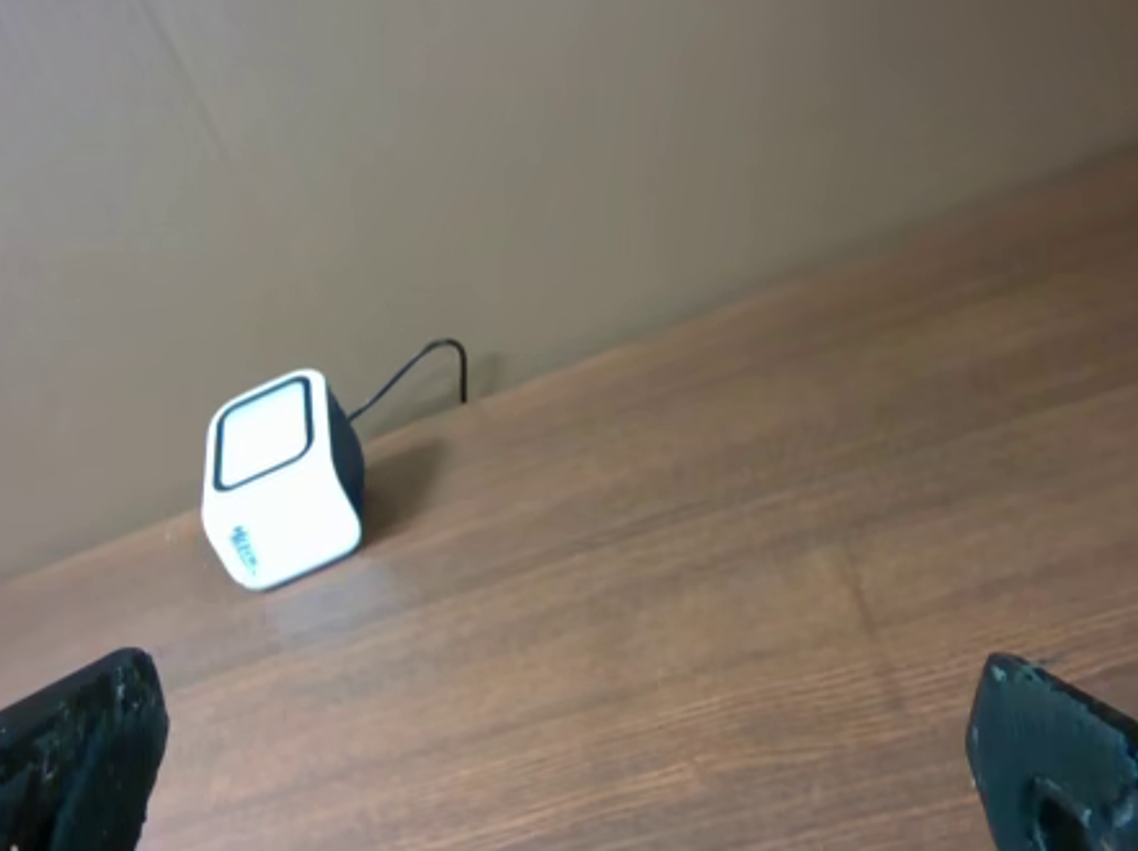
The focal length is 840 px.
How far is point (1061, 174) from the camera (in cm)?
58.4
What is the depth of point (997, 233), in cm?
54.6
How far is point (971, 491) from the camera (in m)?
0.357
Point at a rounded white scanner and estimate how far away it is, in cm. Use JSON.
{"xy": [285, 452], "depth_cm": 52.3}
